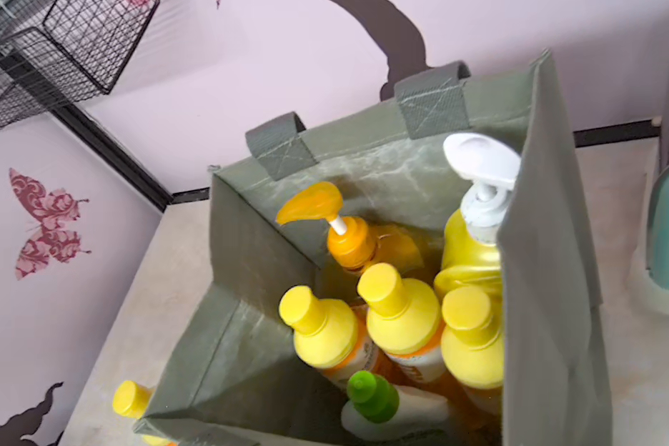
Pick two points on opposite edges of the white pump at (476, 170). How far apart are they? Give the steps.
Real size ≈ 5.2 cm
Edges: (464, 220), (486, 135)
Size in pixels = √((486 − 464)² + (220 − 135)²) = 88 px
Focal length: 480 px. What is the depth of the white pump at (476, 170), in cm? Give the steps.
Depth = focal length × real size / size in pixels = 480 × 5.2 / 88 = 28.4 cm
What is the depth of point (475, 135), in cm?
27.5
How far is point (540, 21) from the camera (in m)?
0.513
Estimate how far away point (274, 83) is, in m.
0.696
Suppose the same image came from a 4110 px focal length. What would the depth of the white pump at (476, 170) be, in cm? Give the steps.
Depth = focal length × real size / size in pixels = 4110 × 5.2 / 88 = 242.9 cm
